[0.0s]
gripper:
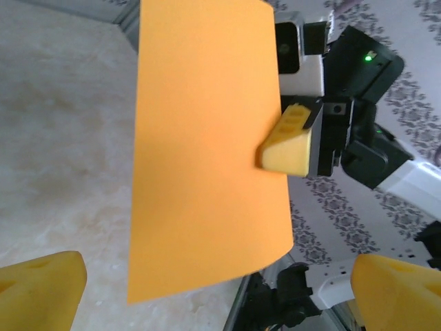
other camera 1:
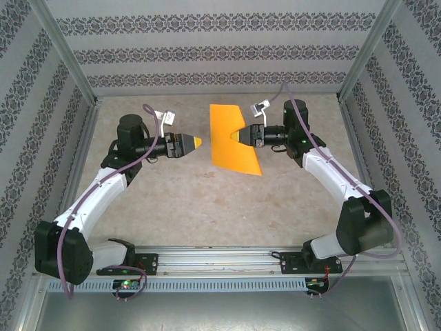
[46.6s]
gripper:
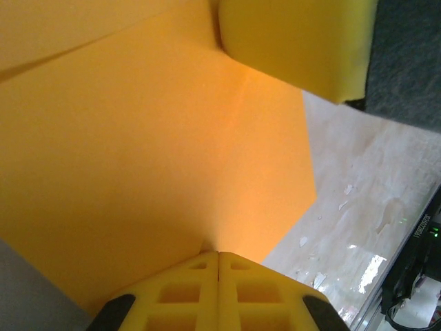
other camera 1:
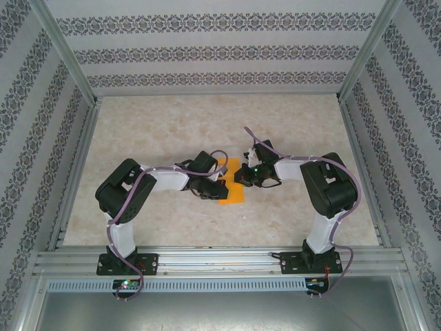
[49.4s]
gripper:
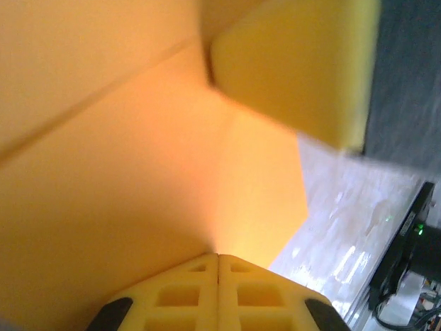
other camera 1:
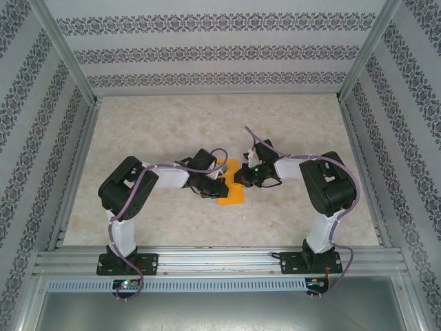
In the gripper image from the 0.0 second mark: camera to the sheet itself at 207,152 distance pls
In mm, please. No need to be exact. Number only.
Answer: 153
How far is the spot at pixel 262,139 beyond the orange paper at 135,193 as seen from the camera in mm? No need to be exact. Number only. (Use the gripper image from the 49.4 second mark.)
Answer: 30
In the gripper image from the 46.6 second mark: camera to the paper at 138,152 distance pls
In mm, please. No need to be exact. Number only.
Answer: 66
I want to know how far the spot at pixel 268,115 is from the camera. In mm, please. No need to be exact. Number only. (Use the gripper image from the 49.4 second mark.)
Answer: 66
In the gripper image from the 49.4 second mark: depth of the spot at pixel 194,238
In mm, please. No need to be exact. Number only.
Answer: 85
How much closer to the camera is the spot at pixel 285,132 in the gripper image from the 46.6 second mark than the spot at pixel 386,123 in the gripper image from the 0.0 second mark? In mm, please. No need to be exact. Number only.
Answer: 543
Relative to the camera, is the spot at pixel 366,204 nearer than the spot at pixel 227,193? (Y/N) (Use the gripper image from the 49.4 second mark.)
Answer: N
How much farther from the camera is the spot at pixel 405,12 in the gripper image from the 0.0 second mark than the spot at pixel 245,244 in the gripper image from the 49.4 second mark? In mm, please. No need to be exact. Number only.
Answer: 467
